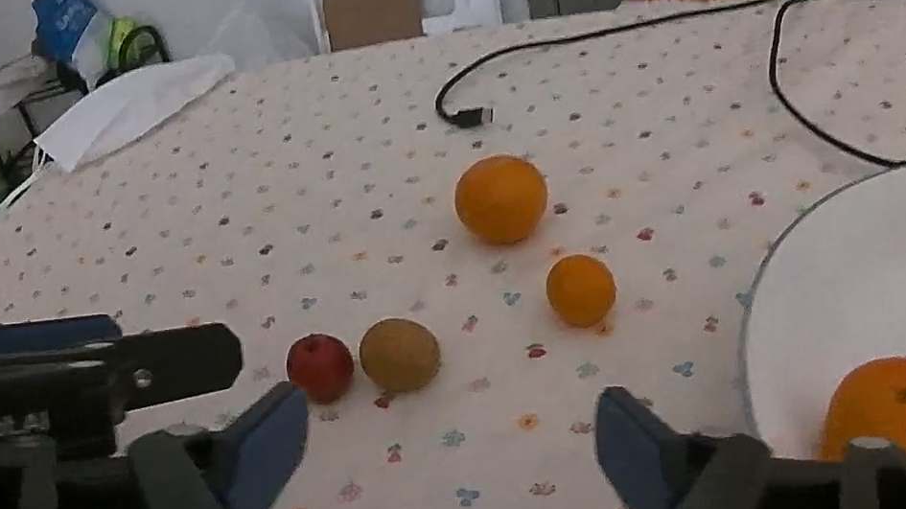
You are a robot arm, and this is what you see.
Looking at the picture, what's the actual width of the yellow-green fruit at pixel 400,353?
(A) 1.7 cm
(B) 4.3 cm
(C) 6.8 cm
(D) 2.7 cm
(D)
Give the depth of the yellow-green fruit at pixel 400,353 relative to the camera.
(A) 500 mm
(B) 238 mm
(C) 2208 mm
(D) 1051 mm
(B)
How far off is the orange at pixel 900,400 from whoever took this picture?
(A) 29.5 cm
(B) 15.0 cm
(B)
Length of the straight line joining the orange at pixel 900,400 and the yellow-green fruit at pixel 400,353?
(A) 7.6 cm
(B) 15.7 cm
(B)
